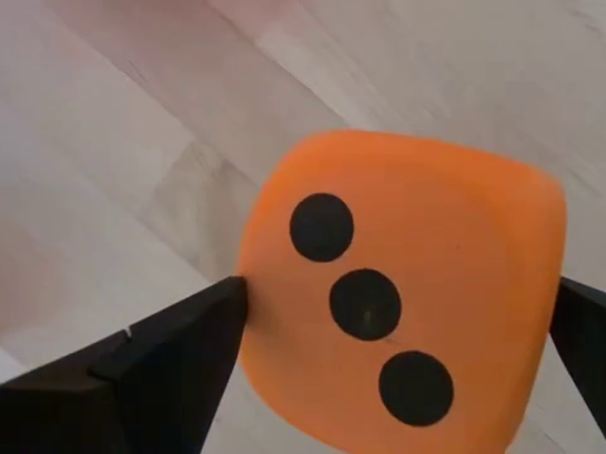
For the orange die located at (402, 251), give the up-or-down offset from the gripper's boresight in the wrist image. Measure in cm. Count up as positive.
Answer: 1.7
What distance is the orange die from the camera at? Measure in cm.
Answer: 9.5
